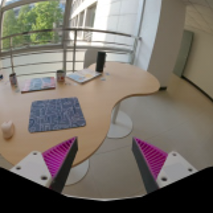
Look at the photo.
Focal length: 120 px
(1) Could you tell me how far apart the door located at (x=184, y=55) and the curved wooden table located at (x=115, y=91) really are? Roughly is fine.
Solution: 4.8 meters
(2) Compute the depth of the cup located at (x=60, y=76) in camera coordinates. Roughly is fine.
Solution: 0.8 meters
(3) Determine whether the spot at (x=125, y=121) is located at a distance greater than 3 meters from the camera.
Solution: no
(4) What distance separates the spot at (x=87, y=109) from the black upright box located at (x=101, y=61)? Roughly is fine.
Solution: 0.6 meters
(5) How far away from the viewer does the spot at (x=152, y=64) sit? Roughly is fine.
Solution: 2.2 meters
